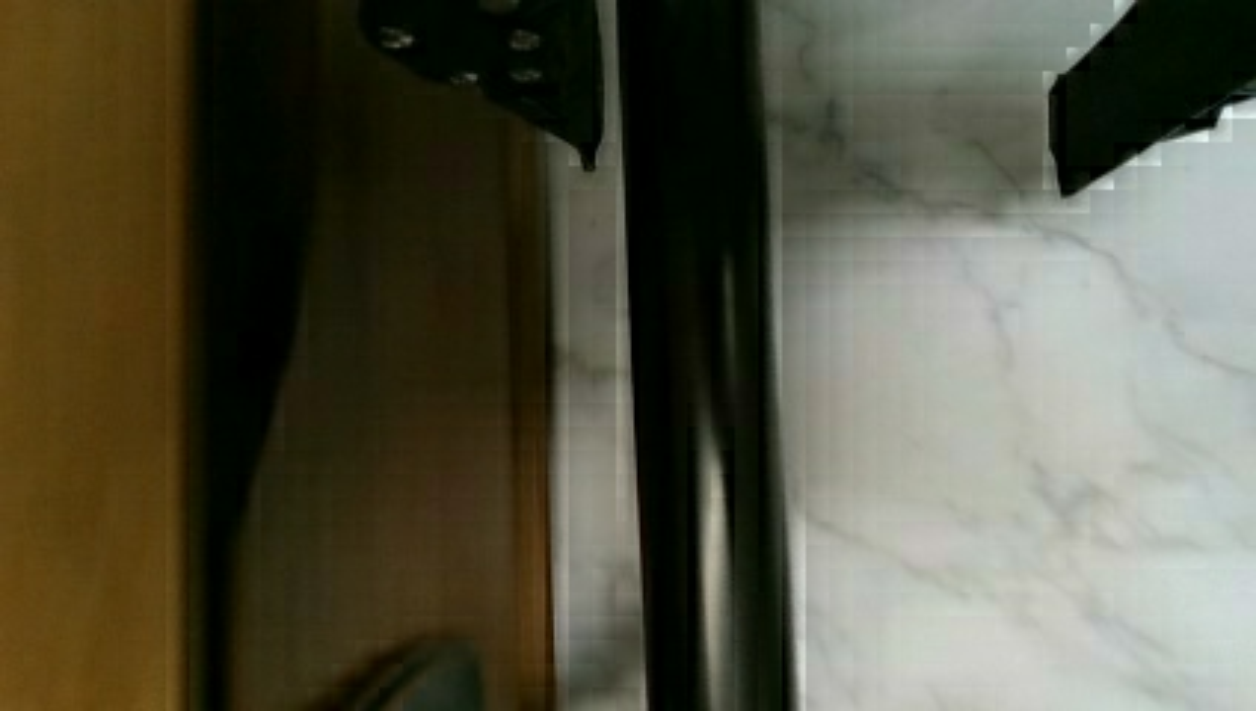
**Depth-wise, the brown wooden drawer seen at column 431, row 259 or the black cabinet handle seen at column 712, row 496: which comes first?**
black cabinet handle

